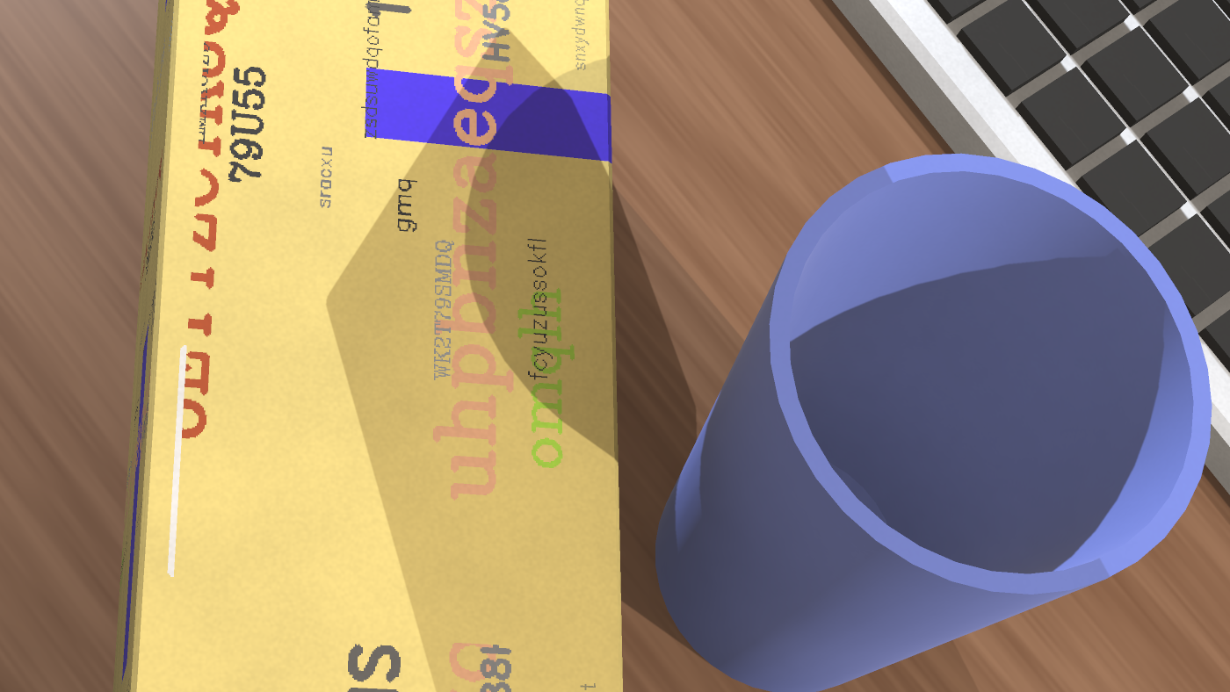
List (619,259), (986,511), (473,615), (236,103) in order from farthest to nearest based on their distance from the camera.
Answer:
(619,259) > (986,511) > (236,103) > (473,615)

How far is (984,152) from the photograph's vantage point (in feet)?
1.51

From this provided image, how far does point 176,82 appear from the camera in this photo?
36.3 cm

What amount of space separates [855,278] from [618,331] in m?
0.07

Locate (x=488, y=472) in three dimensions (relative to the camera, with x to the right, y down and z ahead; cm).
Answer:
(-1.9, 1.9, 35.2)

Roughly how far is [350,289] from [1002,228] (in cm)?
10.2

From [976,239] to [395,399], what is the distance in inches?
3.73

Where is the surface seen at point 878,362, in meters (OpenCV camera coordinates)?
(0.046, 0.003, 0.401)

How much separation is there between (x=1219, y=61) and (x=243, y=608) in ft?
0.81

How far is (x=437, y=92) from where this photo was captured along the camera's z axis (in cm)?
37.4

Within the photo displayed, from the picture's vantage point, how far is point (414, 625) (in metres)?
0.34

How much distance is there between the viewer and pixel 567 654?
13.53 inches

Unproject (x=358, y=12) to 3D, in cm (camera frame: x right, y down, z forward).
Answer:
(-4.2, -5.4, 37.6)

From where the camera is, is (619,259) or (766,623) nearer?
(766,623)

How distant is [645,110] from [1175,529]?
0.13 meters

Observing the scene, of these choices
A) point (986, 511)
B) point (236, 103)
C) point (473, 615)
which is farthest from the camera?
point (986, 511)

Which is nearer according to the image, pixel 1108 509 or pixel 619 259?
pixel 1108 509

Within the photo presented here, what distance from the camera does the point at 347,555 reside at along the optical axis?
1.119 ft

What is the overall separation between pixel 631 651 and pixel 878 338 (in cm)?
7.2

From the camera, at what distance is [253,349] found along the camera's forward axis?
1.147ft

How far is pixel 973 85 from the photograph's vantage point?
0.46m

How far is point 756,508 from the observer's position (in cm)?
35.2

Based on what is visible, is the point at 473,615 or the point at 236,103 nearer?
the point at 473,615
